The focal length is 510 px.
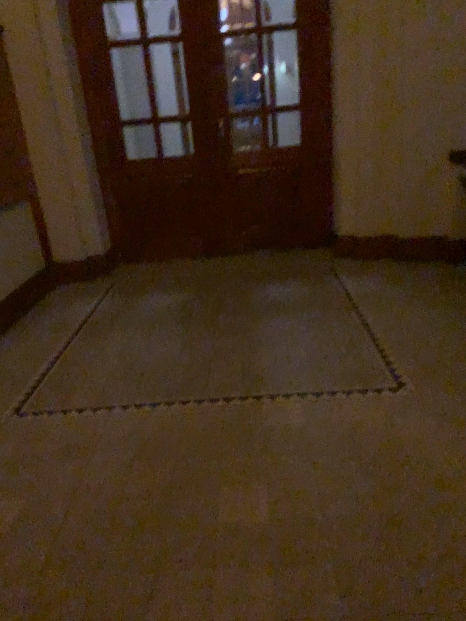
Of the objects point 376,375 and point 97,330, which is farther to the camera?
point 97,330

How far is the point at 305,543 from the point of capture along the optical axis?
180 cm

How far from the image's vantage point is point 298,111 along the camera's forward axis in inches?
196

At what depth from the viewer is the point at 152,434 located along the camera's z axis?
251 centimetres

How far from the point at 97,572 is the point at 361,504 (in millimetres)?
985

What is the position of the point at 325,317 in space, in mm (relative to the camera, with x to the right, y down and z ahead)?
(669, 101, 3686)

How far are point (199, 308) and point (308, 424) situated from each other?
1.82 m

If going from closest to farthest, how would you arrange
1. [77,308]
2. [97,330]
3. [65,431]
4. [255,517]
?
1. [255,517]
2. [65,431]
3. [97,330]
4. [77,308]

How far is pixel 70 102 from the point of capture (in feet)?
15.5

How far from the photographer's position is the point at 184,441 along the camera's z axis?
2.43m

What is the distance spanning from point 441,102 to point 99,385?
353 cm

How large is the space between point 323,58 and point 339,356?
9.88 feet

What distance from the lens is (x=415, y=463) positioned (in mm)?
2141

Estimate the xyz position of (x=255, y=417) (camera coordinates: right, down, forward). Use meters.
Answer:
(0.11, 0.57, 2.58)

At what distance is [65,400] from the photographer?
2.89m

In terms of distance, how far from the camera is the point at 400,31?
4.18 m

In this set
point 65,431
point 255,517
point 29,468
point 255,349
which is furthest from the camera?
point 255,349

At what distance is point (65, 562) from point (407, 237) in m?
3.96

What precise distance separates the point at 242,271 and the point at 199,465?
2.87m

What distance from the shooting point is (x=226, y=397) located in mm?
2773

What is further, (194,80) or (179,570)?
(194,80)

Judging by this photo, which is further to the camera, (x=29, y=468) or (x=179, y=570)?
(x=29, y=468)

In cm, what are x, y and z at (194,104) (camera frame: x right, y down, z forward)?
(-37, -193, 498)
